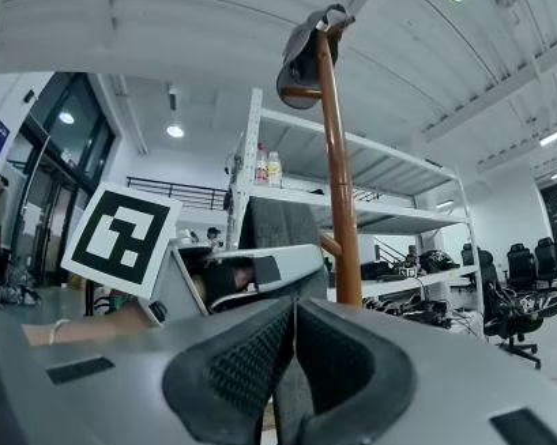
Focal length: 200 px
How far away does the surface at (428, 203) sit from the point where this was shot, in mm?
Roughly 1914 millimetres from the viewpoint.
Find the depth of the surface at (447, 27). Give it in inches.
Somewhere near 36.2 inches.
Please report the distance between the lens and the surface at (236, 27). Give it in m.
Its depth is about 1.212 metres.
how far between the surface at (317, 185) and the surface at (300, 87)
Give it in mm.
Estimated: 1332 millimetres.
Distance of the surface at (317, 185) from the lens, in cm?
Somewhere near 165.4 centimetres.
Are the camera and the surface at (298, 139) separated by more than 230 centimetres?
No.
